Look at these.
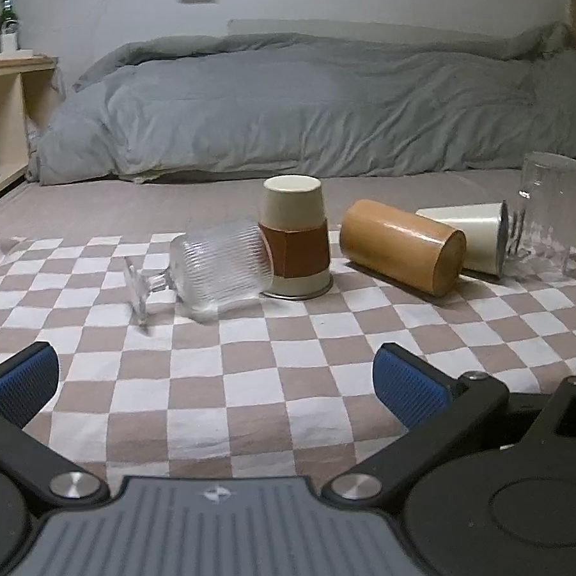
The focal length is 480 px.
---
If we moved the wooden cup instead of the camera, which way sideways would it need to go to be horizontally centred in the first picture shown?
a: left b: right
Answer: a
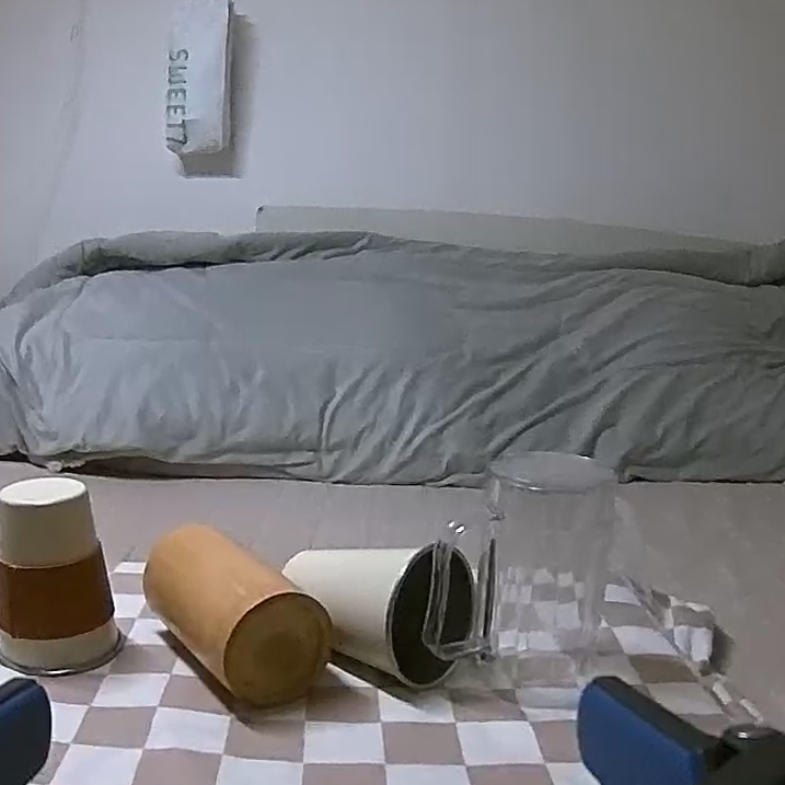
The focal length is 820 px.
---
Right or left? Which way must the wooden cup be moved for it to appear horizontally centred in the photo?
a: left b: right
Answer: b
